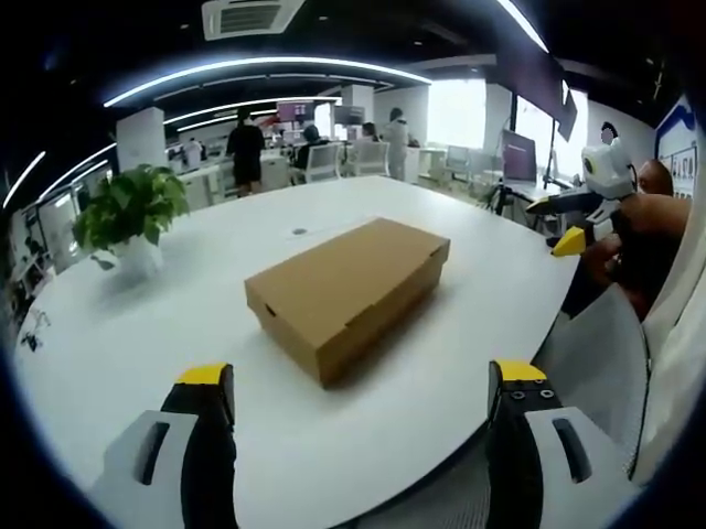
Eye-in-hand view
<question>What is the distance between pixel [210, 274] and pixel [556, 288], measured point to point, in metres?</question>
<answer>It's about 0.800 metres.</answer>
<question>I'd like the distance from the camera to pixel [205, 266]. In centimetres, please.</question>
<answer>The camera is 48.0 centimetres from pixel [205, 266].</answer>
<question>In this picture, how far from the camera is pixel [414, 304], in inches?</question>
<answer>Pixel [414, 304] sits about 14.4 inches away.</answer>
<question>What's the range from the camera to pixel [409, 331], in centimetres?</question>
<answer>Pixel [409, 331] sits about 33.1 centimetres away.</answer>
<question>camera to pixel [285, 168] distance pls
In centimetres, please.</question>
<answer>That's 290.4 centimetres.</answer>
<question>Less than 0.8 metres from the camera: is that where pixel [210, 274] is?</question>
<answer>Yes.</answer>
